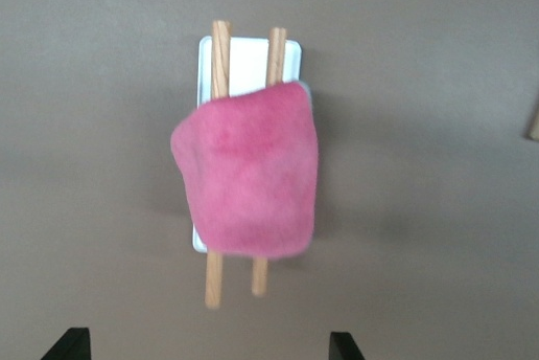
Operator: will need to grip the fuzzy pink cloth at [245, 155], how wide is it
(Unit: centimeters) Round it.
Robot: 12 cm
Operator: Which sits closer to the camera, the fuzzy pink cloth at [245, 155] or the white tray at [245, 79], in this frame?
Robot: the fuzzy pink cloth
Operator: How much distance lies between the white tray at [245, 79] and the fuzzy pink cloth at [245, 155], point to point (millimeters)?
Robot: 140 mm
